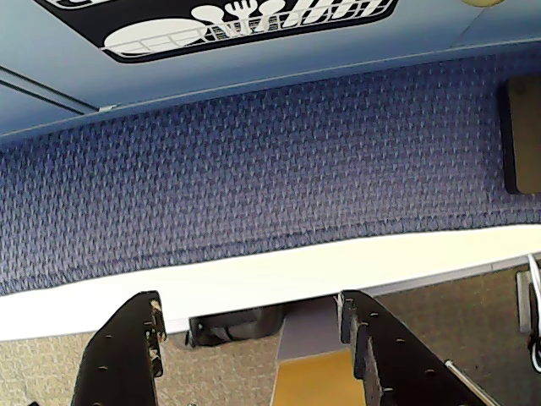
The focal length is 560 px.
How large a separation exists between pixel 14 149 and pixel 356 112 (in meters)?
0.206

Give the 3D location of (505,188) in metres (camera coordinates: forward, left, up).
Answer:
(0.322, -0.127, 0.007)

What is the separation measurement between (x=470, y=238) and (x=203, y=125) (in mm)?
175

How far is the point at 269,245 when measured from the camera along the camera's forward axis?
0.327 metres

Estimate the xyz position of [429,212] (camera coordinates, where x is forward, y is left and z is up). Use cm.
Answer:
(32.2, -8.2, -0.7)

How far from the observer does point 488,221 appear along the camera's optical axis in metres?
0.322

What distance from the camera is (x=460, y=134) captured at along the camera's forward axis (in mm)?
316

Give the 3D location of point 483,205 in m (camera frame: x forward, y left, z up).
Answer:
(0.321, -0.113, -0.003)

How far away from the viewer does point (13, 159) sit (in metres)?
0.326

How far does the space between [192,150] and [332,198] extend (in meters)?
0.086

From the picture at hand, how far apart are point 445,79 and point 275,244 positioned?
13.8cm

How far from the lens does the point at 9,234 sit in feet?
1.085

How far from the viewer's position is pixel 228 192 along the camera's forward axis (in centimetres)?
32.4

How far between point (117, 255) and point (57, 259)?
3.9 centimetres

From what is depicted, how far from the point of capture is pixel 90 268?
0.330m

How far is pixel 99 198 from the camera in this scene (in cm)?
32.6

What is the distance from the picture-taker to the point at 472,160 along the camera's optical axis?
317 millimetres

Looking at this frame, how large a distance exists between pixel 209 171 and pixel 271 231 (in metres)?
0.051
